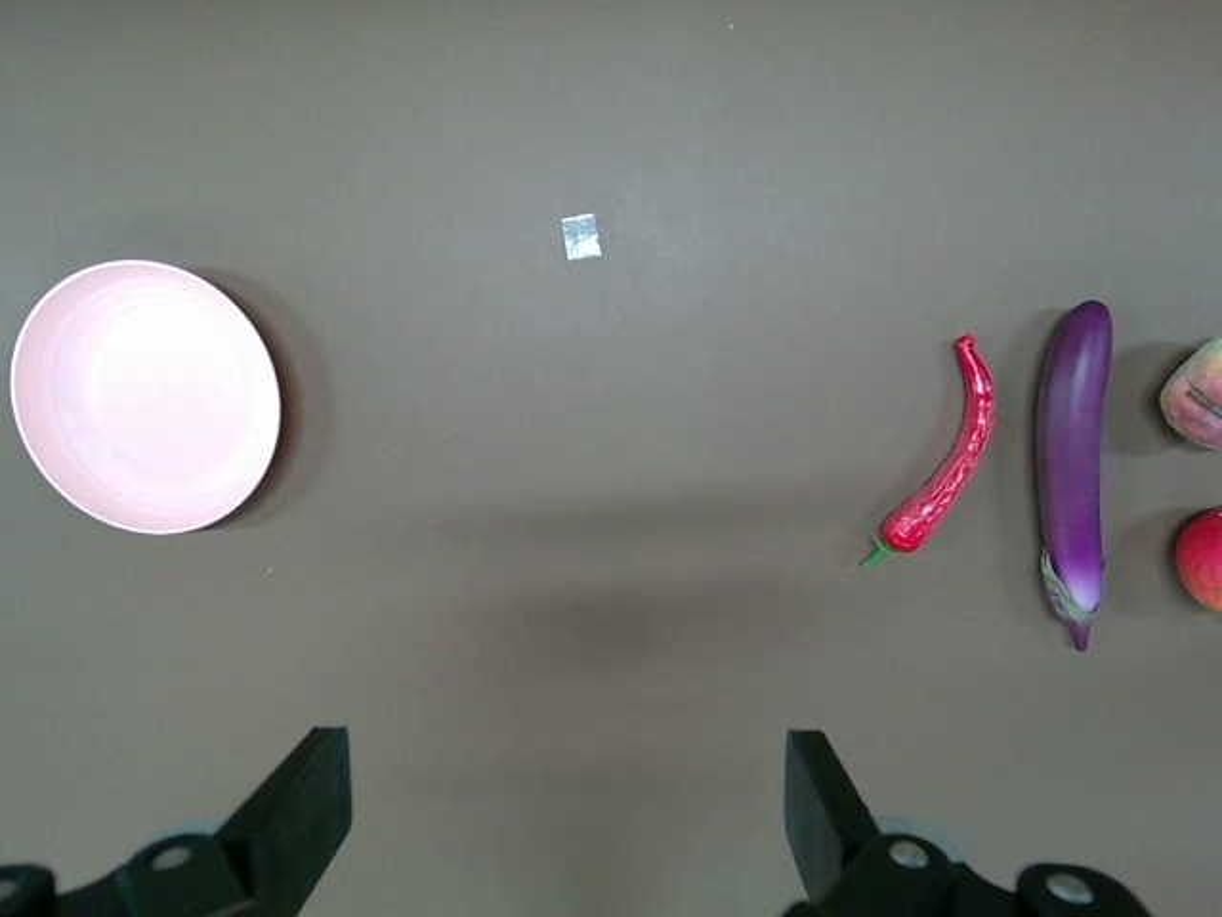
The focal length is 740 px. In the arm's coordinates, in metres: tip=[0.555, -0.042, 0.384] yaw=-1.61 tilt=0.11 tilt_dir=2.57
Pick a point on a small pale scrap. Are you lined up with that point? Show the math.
Small pale scrap: at (583, 243)
Going straight down, the gripper lands at: (631, 456)
Error right in the image: about -0.031 m
Error up in the image: about 0.153 m
Image right, in the arm's axes = (cos(yaw), sin(yaw)) = (cos(-1.61), sin(-1.61)) = (-0.039, -0.999)
Image up, in the arm's axes = (-sin(yaw), cos(yaw)) = (0.999, -0.039)
Move = error right * image right + error up * image up = -0.031 * (-0.039, -0.999) + 0.153 * (0.999, -0.039) = (0.154, 0.025) m
Goal = tip + move = (0.555, -0.042) + (0.154, 0.025) = (0.709, -0.017) m
Length of the move = sqrt(0.154^2 + 0.025^2) = 0.156 m
Lined up (within 0.02 m)? 0.156 >= 0.02, so no
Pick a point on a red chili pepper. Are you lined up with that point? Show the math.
Red chili pepper: at (905, 530)
Going straight down, the gripper lands at: (631, 456)
Error right in the image: about 0.195 m
Error up in the image: about -0.052 m
Image right, in the arm's axes = (cos(yaw), sin(yaw)) = (cos(-1.61), sin(-1.61)) = (-0.039, -0.999)
Image up, in the arm's axes = (-sin(yaw), cos(yaw)) = (0.999, -0.039)
Move = error right * image right + error up * image up = 0.195 * (-0.039, -0.999) + (-0.052) * (0.999, -0.039) = (-0.060, -0.193) m
Goal = tip + move = (0.555, -0.042) + (-0.060, -0.193) = (0.495, -0.235) m
Length of the move = sqrt((-0.060)^2 + (-0.193)^2) = 0.202 m
Lined up (within 0.02 m)? 0.202 >= 0.02, so no
